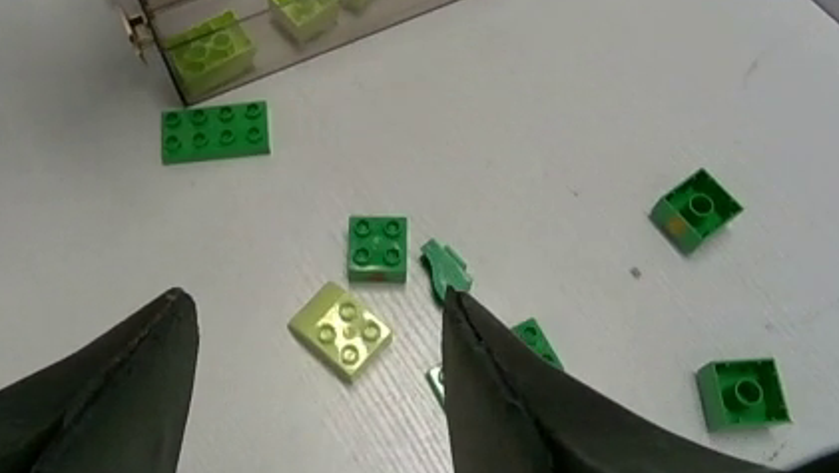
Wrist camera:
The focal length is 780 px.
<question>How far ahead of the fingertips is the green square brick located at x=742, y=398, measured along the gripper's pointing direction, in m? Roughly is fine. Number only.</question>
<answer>0.09</answer>
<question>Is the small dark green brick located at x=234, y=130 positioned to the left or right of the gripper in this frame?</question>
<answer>left</answer>
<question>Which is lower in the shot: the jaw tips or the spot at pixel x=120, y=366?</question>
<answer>the spot at pixel x=120, y=366</answer>
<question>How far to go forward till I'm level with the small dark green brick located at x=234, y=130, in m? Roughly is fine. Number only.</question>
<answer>0.25</answer>
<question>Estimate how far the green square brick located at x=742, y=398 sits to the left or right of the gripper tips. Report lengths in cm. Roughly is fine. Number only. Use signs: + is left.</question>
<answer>-20</answer>
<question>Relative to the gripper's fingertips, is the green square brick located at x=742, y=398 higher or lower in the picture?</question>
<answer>lower</answer>
